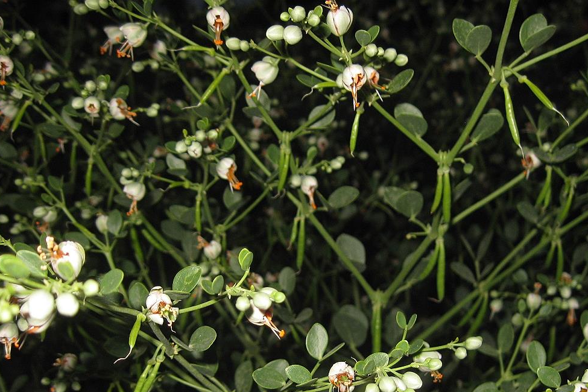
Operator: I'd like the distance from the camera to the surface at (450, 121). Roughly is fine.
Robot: Roughly 481 mm from the viewpoint.
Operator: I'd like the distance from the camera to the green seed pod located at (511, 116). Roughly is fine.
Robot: Roughly 277 mm from the viewpoint.
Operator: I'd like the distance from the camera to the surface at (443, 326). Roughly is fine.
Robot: Roughly 413 mm from the viewpoint.
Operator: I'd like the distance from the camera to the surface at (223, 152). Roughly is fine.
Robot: Roughly 318 mm from the viewpoint.
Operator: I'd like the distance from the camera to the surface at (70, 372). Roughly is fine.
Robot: Roughly 354 mm from the viewpoint.
